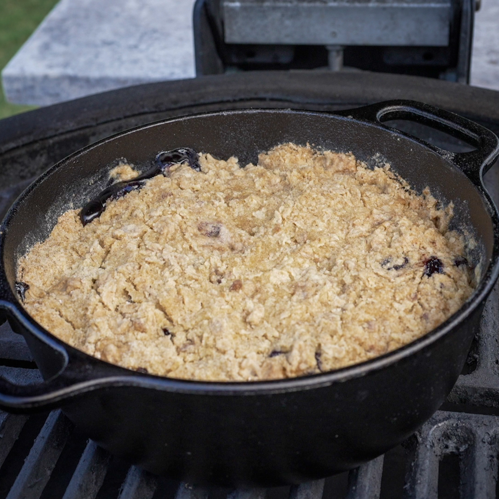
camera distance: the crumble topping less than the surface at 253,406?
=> no
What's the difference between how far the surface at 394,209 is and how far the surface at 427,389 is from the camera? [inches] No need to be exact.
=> ~4 in
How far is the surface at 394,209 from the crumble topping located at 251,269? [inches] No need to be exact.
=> ~4 in
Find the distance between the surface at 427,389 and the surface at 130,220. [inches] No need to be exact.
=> ~8 in
